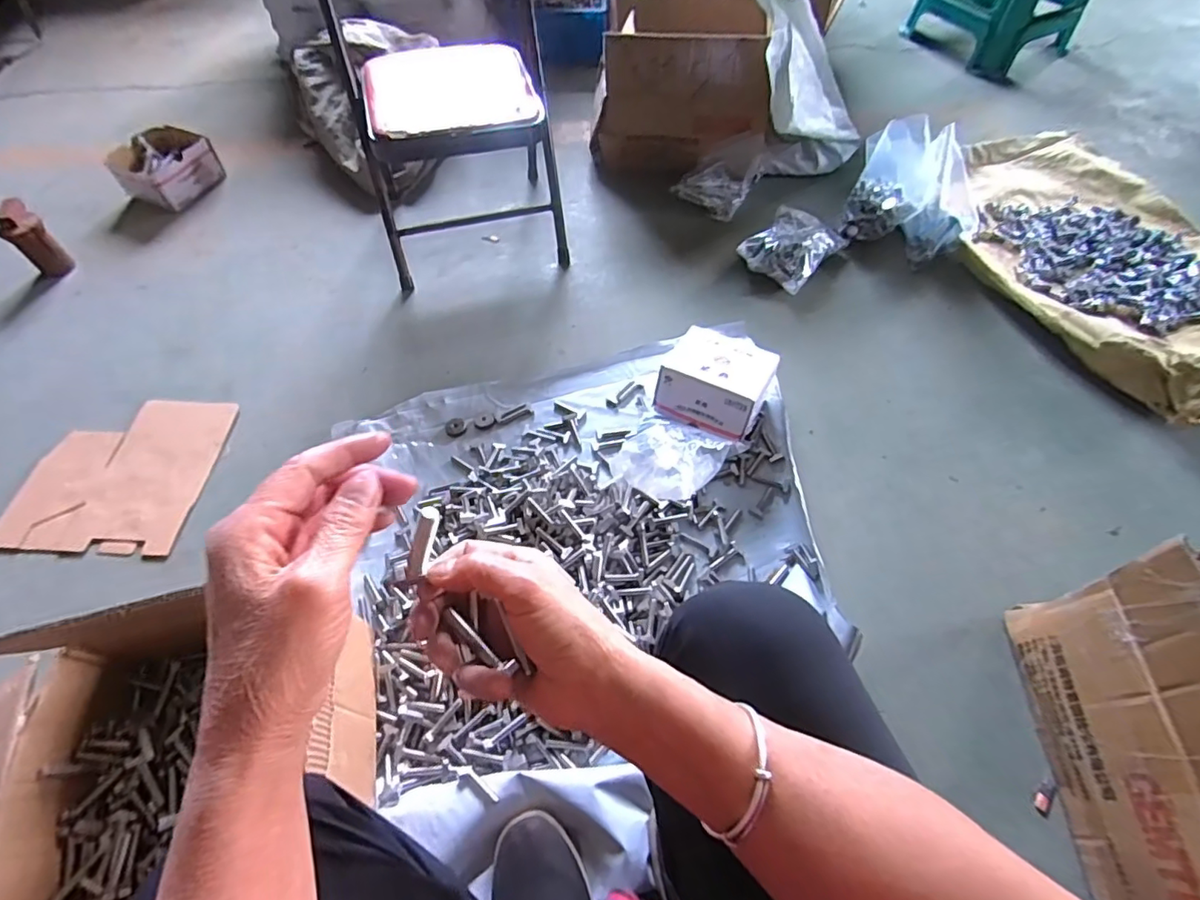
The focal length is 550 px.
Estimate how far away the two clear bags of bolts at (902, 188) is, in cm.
101.2
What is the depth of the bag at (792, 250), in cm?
106.0
